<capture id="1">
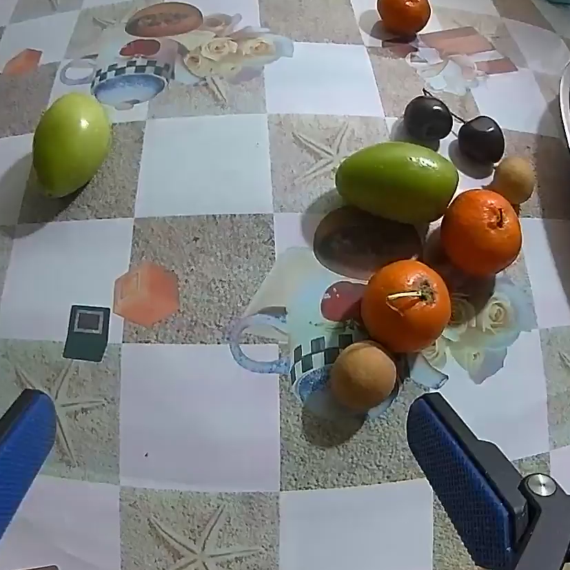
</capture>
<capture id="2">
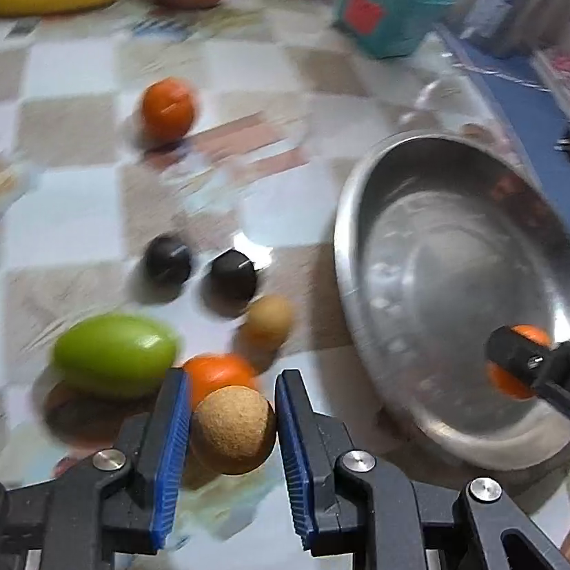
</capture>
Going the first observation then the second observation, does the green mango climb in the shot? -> No
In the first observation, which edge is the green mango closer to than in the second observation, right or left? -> Right
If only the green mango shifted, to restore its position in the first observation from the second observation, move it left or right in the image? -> Right
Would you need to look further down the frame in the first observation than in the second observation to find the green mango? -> No
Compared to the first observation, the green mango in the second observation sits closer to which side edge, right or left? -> Left
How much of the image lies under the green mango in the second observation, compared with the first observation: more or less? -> Less
